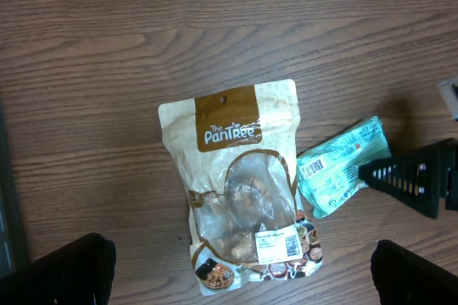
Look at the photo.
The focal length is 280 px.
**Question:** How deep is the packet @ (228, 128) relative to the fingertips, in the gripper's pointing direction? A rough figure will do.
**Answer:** 20 cm

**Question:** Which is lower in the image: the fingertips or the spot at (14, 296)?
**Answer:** the spot at (14, 296)

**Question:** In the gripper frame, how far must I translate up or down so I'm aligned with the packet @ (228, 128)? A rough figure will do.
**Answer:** down: 3 cm

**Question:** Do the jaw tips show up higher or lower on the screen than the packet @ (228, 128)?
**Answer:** lower

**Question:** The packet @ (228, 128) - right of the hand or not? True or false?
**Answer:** false

